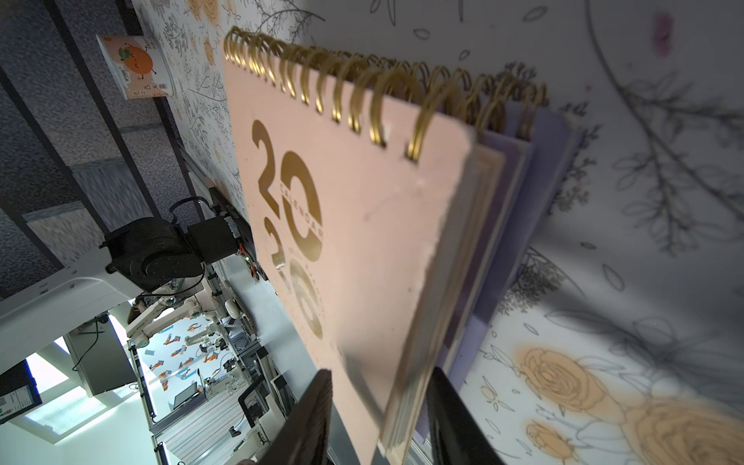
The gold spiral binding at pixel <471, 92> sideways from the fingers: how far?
1.2 inches right
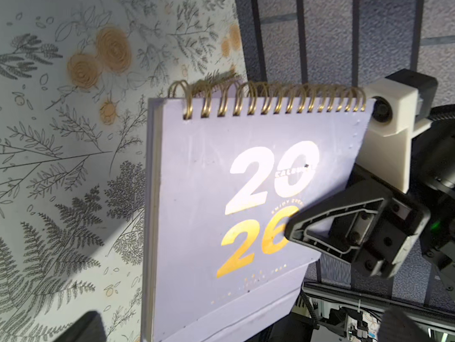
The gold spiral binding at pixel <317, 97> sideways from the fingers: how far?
1.8 inches right
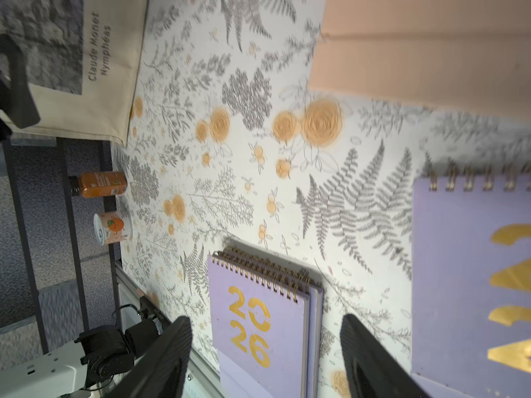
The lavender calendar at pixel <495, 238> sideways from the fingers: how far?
5.2 inches right
